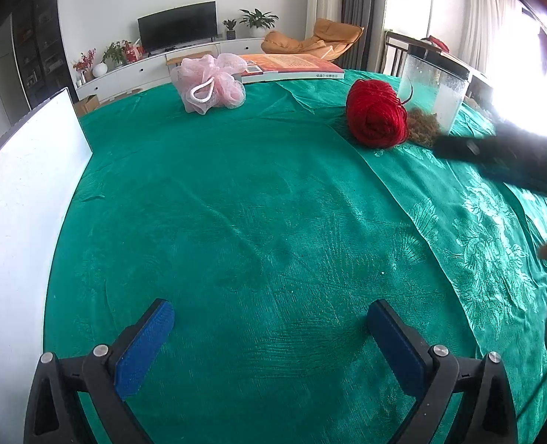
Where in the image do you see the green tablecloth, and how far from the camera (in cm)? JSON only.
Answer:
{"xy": [266, 211], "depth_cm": 15.2}

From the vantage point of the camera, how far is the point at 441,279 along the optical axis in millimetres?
119

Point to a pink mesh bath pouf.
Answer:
(211, 83)

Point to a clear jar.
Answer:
[433, 92]

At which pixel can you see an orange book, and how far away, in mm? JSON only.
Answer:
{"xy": [288, 65], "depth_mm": 347}

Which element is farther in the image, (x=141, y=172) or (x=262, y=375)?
(x=141, y=172)

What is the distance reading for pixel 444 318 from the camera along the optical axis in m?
0.10

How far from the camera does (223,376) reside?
0.287 ft

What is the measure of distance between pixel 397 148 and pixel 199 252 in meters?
0.22

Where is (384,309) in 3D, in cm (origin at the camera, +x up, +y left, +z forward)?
(-4.0, -5.2, 9.2)

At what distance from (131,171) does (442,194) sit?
29.4 centimetres

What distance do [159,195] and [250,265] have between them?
0.309 feet

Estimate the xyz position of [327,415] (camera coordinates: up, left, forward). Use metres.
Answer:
(-0.089, -0.026, 0.075)

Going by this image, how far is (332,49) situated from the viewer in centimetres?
139.2

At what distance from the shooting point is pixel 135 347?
0.215 ft

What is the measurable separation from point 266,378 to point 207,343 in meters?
0.03

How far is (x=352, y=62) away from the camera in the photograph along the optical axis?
1.99m

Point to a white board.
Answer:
(17,211)

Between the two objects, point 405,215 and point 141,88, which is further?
point 141,88

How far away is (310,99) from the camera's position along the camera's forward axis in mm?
284

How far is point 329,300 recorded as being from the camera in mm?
114

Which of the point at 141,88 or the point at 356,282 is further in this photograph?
the point at 141,88
